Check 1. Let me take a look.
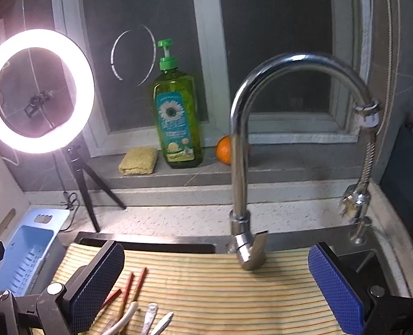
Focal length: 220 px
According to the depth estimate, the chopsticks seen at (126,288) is thirty-one centimetres from the camera.
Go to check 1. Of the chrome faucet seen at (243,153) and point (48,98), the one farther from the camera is point (48,98).
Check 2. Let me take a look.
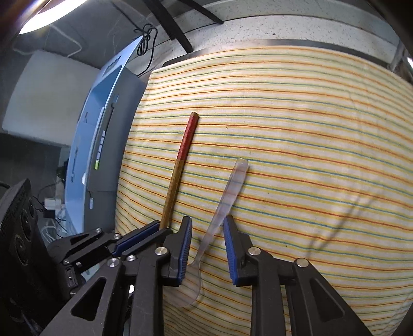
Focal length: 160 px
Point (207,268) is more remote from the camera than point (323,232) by four centimetres.
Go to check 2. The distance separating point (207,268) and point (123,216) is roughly thirteen centimetres.
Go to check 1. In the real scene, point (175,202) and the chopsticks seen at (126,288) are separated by twenty-five centimetres, point to point.
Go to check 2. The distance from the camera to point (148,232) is fourteen centimetres.
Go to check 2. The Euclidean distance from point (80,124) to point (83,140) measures four centimetres.
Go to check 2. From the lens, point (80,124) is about twenty-four centimetres away.
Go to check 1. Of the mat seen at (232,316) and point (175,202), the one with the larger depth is point (175,202).
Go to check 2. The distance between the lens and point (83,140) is twenty-six centimetres.
